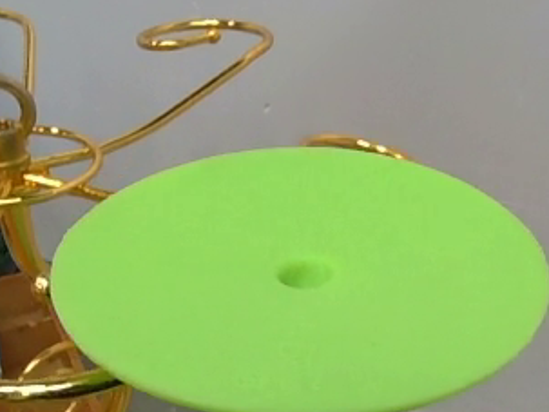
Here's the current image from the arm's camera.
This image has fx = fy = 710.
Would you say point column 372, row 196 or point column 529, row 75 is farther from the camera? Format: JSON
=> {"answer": "point column 529, row 75"}
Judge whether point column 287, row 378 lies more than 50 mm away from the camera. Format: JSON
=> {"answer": true}
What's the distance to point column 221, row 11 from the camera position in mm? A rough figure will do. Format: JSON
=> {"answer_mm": 533}
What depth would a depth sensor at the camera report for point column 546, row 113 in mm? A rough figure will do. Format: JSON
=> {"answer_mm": 404}
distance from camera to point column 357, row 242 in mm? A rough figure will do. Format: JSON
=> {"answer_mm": 114}
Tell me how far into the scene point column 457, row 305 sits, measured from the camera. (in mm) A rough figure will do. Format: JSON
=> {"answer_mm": 98}
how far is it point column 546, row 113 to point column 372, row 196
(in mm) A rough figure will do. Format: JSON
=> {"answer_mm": 314}
